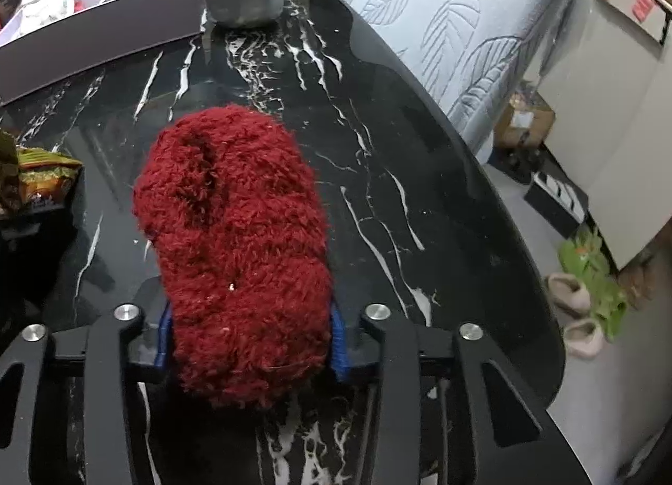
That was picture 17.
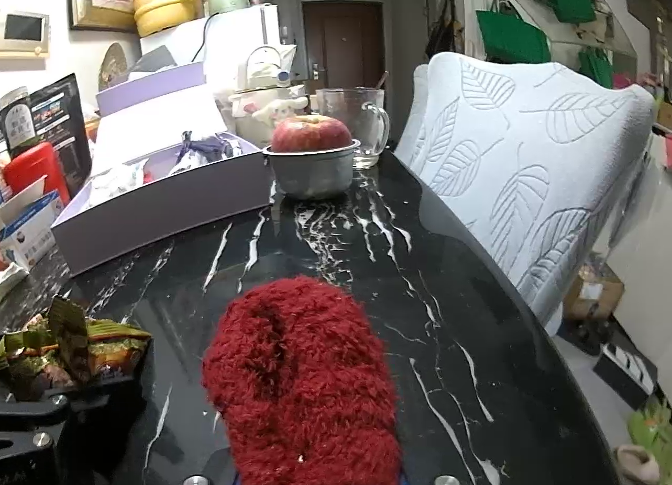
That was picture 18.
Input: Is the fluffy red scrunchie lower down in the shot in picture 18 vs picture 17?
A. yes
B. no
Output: A. yes
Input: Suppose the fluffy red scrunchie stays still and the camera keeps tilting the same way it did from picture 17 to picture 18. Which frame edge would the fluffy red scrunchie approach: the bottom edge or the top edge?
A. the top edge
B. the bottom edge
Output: B. the bottom edge
